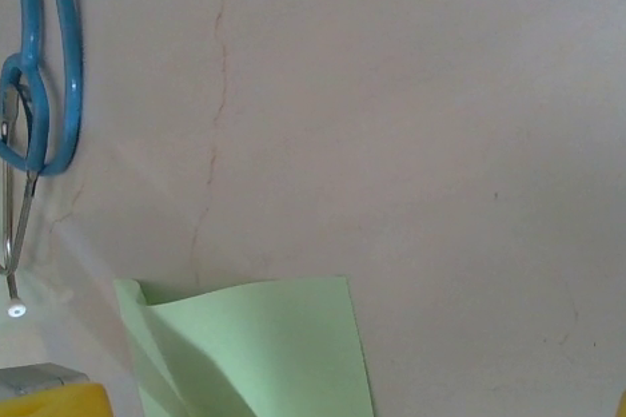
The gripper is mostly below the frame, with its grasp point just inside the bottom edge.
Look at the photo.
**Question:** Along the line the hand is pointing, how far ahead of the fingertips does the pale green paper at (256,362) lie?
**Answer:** ~12 cm

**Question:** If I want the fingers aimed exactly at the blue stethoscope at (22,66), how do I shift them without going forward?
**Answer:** Left by 19 cm, up by 2 cm

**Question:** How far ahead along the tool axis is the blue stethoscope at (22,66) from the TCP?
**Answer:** ~23 cm

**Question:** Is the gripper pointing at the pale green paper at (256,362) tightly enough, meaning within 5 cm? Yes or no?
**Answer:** No

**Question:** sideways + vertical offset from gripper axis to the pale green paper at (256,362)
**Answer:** Left by 5 cm, down by 9 cm

